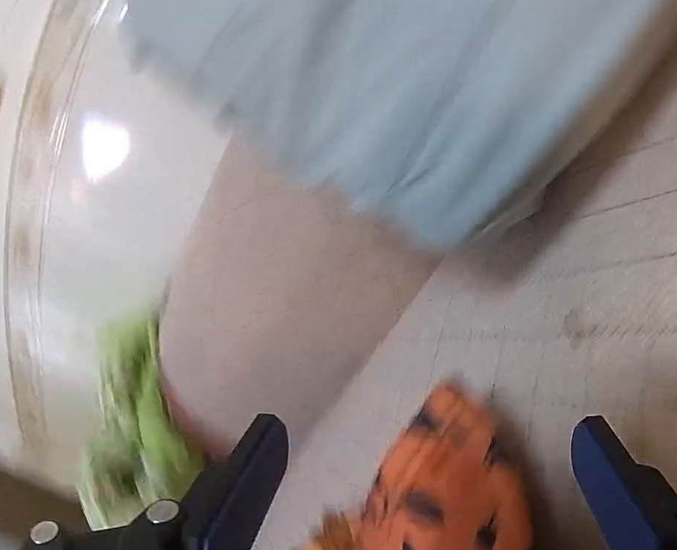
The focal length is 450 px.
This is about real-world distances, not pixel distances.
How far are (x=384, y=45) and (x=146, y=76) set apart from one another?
0.557 m

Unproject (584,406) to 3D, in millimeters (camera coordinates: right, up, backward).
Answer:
(97, -53, -156)

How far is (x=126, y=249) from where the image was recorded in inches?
30.39

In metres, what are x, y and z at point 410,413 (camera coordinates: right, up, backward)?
(0.044, -0.088, -0.276)

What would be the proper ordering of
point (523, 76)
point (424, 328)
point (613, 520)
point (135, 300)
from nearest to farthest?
point (613, 520) < point (523, 76) < point (424, 328) < point (135, 300)

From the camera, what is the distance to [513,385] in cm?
20.1

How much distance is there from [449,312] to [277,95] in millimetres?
169

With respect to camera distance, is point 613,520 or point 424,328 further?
point 424,328

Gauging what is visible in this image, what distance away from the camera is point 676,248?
0.454 feet

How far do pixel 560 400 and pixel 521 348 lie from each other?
1.59 inches

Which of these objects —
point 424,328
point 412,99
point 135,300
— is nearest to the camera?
point 412,99

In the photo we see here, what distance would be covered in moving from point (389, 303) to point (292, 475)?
214 mm

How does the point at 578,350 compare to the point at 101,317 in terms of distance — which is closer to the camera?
the point at 578,350

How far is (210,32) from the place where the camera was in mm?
246

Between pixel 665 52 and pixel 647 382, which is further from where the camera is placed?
pixel 665 52

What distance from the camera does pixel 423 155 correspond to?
19.1 centimetres

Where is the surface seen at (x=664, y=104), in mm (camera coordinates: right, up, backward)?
(149, 85, -163)

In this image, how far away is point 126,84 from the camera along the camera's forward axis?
606mm

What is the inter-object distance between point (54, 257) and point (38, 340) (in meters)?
0.265

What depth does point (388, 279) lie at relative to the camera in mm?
394

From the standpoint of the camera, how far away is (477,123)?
0.176 metres

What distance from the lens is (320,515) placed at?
33.7 centimetres

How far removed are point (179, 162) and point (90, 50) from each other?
9.72 inches
